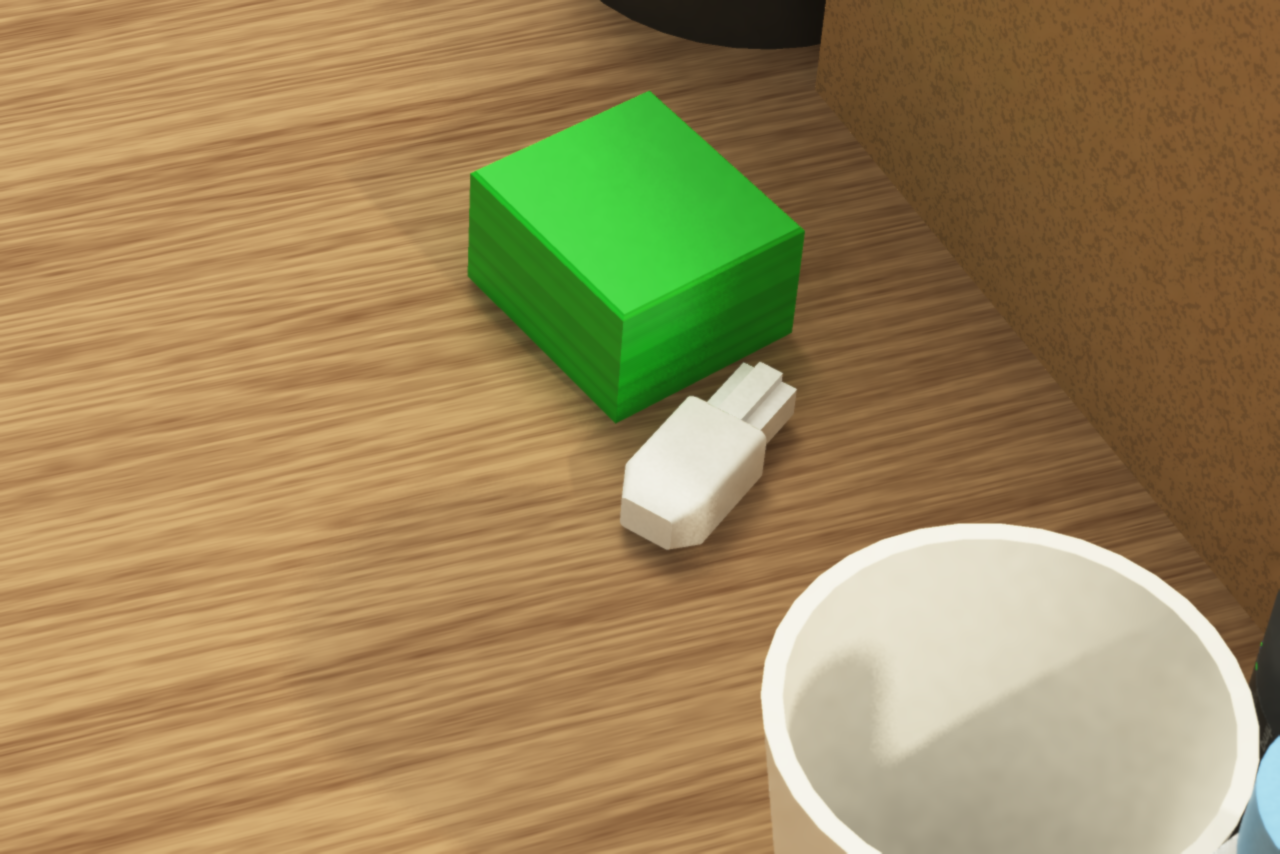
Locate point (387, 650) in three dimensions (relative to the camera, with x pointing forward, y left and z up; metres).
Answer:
(0.564, 0.044, -0.039)

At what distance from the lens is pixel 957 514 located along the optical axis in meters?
0.594

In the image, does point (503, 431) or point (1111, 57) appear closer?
point (1111, 57)

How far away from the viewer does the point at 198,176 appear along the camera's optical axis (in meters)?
0.644

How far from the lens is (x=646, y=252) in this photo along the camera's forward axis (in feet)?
1.952

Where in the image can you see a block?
[633,254]

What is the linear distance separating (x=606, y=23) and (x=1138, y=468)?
0.159 metres

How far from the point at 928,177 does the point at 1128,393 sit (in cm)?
7.0

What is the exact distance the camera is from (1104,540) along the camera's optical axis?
0.591m

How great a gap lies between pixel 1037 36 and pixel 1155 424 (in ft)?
0.240

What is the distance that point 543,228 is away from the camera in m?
0.598

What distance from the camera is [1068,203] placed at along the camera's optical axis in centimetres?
59.3

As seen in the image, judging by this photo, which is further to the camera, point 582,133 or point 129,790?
point 582,133

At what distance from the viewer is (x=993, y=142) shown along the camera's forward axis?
2.006ft

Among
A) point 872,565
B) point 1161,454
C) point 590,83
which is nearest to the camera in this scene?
point 872,565

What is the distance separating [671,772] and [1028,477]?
0.319 feet

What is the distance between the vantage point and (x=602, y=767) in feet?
1.802

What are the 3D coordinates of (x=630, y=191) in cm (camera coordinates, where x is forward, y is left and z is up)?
(60.6, 0.2, 4.4)
